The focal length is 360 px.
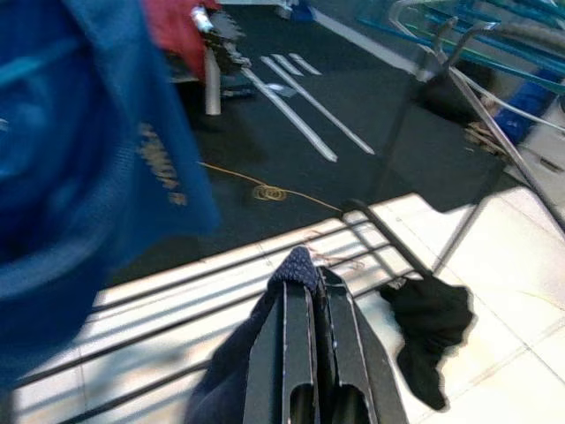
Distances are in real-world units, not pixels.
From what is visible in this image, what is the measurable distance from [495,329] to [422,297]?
0.283 m

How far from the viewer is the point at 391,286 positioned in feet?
3.344

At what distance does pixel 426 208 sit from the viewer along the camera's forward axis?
1.370 m

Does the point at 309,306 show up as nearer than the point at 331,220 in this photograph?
Yes

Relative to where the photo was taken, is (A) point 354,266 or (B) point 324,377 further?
(A) point 354,266

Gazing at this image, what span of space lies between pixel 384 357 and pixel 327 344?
0.040 feet

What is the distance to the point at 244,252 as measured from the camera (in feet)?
3.553

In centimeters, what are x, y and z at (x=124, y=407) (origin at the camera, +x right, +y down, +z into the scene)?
(-34.5, 41.3, 75.3)

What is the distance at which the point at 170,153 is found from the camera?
1.429ft

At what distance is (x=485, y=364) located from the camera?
93.8 cm

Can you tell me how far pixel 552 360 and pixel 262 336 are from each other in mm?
1206

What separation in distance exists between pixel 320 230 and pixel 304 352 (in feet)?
3.689

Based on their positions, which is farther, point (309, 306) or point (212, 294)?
point (212, 294)

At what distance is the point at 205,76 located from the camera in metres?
1.296

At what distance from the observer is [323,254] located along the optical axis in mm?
1120

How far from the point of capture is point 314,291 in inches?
3.65

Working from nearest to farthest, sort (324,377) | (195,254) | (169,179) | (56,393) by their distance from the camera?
1. (324,377)
2. (169,179)
3. (56,393)
4. (195,254)

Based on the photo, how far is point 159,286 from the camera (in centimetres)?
94.8

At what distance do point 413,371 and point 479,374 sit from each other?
0.183m

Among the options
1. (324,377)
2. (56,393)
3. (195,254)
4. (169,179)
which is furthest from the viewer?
(195,254)

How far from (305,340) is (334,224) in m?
1.159

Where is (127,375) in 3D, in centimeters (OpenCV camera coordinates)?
(-35.6, 36.5, 79.3)

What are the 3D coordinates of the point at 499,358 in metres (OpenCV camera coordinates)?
(0.565, 0.391, 0.955)
